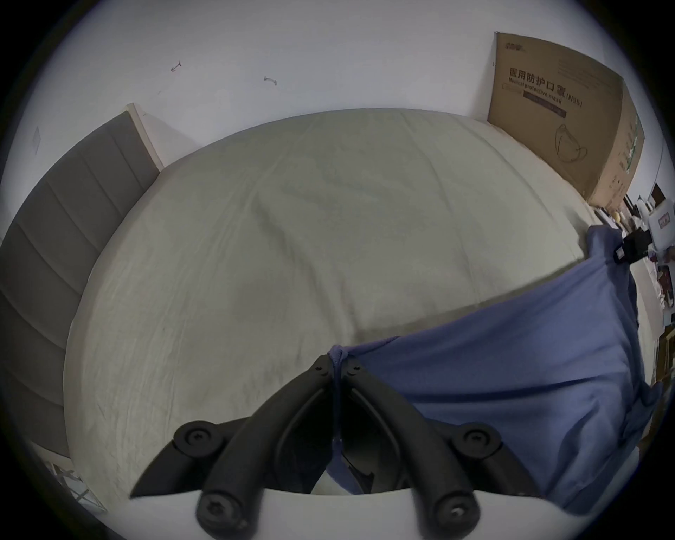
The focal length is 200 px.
the spot at pixel (249, 412) observed depth (centimeters): 12
the spot at pixel (318, 206) depth (from camera) (centimeters): 24
depth of the spot at pixel (467, 330) (centimeters): 13
nearer the camera, the spot at pixel (445, 313) or the spot at pixel (213, 265): spot at pixel (445, 313)
the spot at pixel (190, 201) camera range (centimeters): 31
depth reading for the spot at pixel (166, 218) (centimeters): 29
measured distance the spot at pixel (249, 412) to the spot at pixel (445, 313) (centimeters): 18
